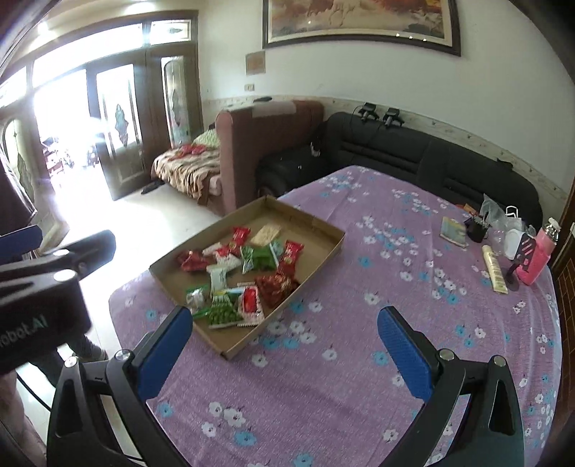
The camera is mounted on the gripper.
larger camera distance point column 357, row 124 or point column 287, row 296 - point column 357, row 124
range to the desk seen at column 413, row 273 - 36.6 cm
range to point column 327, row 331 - 29.0 cm
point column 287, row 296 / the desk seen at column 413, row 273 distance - 24.5 cm
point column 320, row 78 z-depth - 155.8 cm
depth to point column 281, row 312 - 31.5 cm
